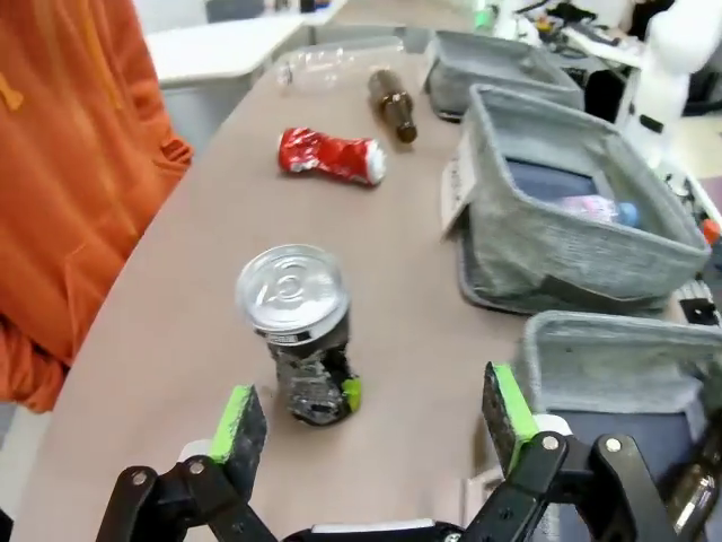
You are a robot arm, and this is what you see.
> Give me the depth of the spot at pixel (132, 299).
approx. 349 mm
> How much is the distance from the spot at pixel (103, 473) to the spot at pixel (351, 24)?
approx. 1698 mm
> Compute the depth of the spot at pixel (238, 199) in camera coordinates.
approx. 453 mm
